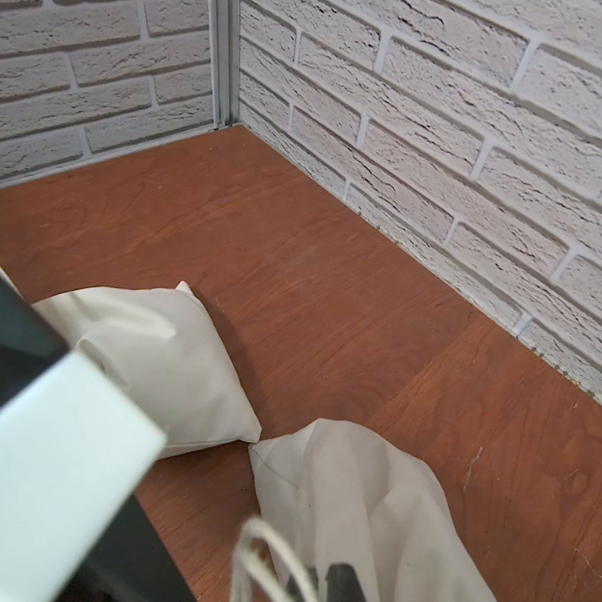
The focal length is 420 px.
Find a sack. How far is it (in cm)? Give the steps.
Pixel: (147, 336)
Edges: (103, 287), (233, 441)
Apparent size = √((233 - 103)² + (441 - 287)²) = 202 px
True size ≈ 17.3 cm
Distance from the camera = focal length × true size / apparent size = 420 × 17.3 / 202 = 36.0 cm
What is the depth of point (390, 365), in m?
0.47
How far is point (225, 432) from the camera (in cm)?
36.0
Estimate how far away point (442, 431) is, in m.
0.43
